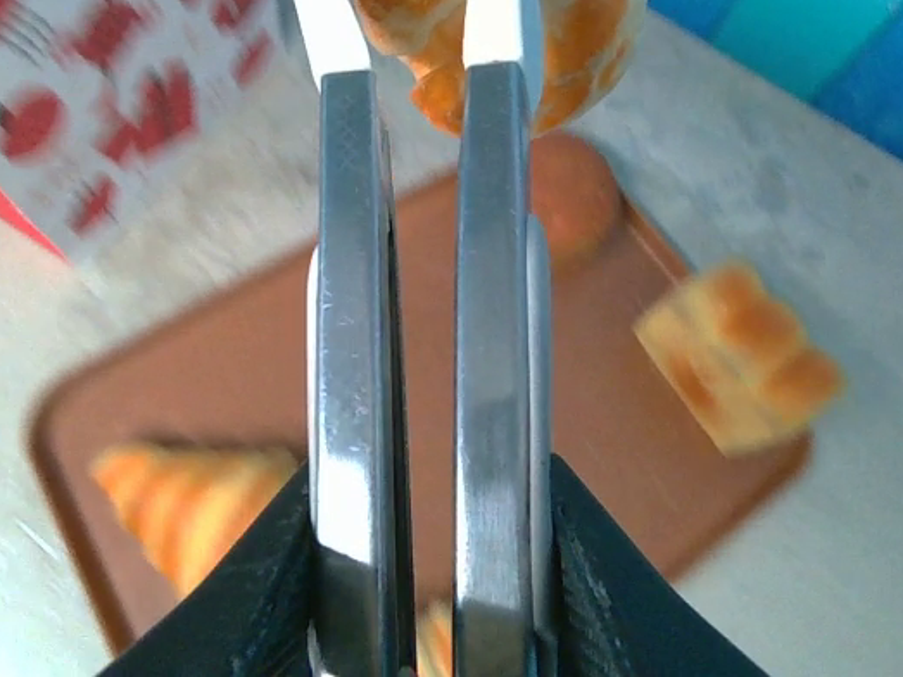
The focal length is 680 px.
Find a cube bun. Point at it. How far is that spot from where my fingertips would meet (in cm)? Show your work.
Where the fingertips would meet: at (433, 489), depth ≈ 9.6 cm
Cube bun: at (734, 358), depth ≈ 34.5 cm
Forward = object depth - fingertip depth = 34.5 - 9.6 = 24.9 cm
Right of the fingertips ≈ 15.8 cm
Down from the fingertips ≈ 1.8 cm
Total distance = √(forward² + right² + down²) = √(24.9² + 15.8² + 1.8²) = 29.5 cm
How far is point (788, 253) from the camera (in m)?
0.454
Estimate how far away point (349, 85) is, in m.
0.087
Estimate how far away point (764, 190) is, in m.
0.474
